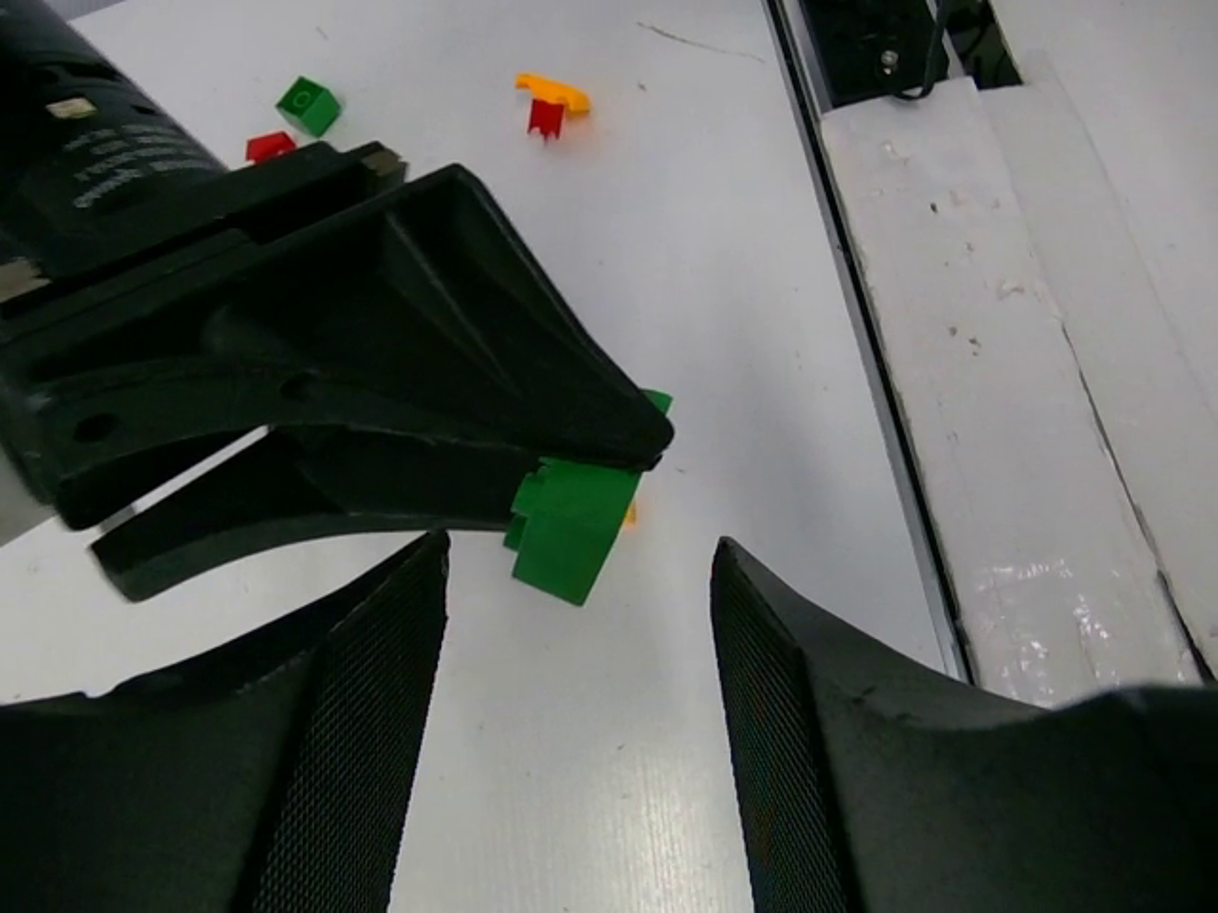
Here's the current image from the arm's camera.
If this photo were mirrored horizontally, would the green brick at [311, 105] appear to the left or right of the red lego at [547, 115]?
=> right
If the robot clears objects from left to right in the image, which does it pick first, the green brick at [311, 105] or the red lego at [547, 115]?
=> the green brick
